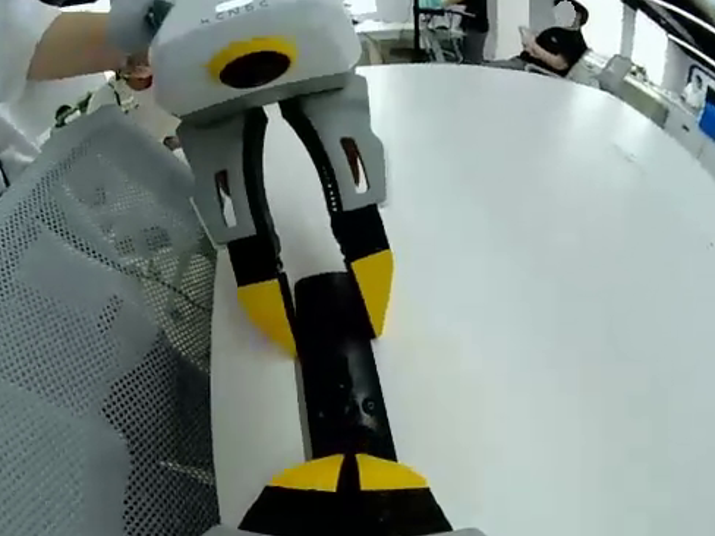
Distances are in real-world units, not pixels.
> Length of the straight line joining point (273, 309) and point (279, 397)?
Around 0.048 metres
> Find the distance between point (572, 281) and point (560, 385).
Around 0.082 metres
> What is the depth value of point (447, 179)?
Around 0.267 metres
